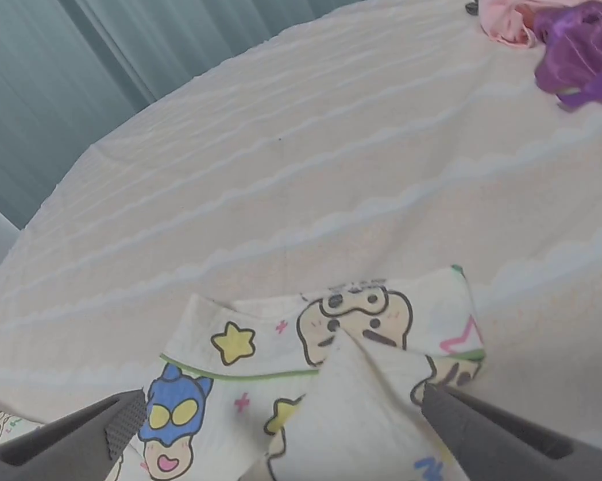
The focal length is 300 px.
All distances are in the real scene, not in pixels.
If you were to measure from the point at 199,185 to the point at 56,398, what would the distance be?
0.800 feet

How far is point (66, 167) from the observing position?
139.7 cm

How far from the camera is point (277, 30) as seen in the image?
1.08m

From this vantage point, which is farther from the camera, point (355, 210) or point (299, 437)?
point (355, 210)

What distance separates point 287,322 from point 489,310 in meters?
0.10

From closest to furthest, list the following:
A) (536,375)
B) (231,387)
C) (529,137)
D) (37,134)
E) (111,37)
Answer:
(536,375) → (231,387) → (529,137) → (111,37) → (37,134)

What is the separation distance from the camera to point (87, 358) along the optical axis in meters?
0.19

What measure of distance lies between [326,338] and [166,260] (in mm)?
162

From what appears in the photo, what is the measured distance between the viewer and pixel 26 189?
1447 mm

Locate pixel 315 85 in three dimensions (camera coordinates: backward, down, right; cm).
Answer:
(-37.0, -20.6, 2.1)

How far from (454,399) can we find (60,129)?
186.3 cm

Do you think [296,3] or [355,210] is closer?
[355,210]

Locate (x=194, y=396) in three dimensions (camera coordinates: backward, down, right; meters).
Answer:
(-0.137, 0.081, -0.054)

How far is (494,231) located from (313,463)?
0.436 ft

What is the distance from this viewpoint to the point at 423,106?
0.768ft

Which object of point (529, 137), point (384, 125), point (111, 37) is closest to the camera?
point (529, 137)

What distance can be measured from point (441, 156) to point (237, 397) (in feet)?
0.62

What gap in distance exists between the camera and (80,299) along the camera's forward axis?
25.6cm

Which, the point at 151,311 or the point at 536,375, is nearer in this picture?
the point at 536,375

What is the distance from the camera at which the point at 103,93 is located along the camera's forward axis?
3.778ft

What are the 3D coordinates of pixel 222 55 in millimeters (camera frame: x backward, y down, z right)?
(-1122, -795, -325)

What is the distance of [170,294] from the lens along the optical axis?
0.20 m

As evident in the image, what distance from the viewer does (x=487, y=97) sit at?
0.684ft
